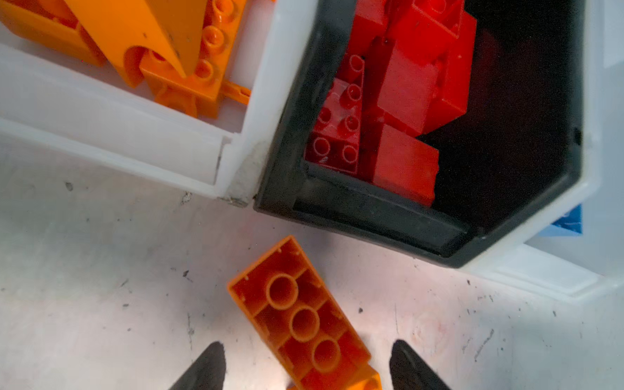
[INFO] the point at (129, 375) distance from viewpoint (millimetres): 99
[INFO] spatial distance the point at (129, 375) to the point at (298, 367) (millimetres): 77
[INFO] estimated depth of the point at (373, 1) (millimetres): 133
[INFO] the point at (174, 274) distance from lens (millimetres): 111
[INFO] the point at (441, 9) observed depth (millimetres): 134
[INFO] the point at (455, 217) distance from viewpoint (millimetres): 133
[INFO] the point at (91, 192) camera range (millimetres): 105
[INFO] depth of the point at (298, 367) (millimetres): 93
